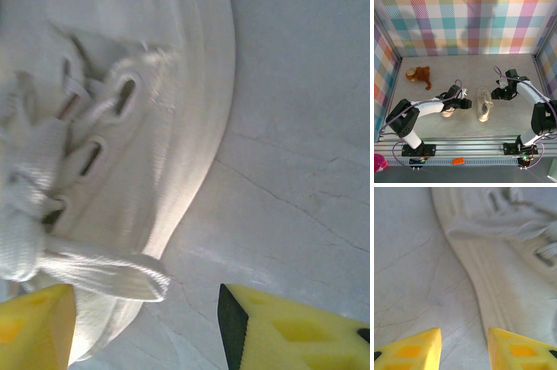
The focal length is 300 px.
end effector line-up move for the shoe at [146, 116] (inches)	left 0.0, up 1.6
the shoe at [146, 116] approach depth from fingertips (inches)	2.6
